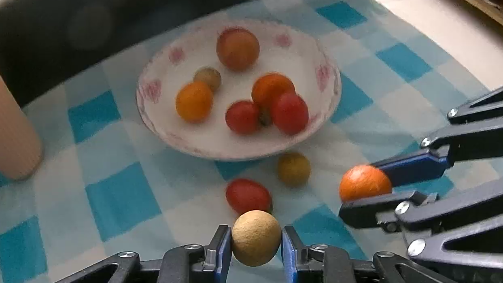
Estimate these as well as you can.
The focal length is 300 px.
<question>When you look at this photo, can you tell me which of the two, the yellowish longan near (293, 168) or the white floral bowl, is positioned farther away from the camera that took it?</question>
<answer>white floral bowl</answer>
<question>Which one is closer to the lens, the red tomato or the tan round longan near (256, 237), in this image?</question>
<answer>tan round longan</answer>
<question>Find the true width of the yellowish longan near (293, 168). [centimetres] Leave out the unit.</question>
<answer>2.5</answer>
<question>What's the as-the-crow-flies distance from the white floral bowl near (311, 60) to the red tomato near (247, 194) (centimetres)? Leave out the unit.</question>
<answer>15.5</answer>
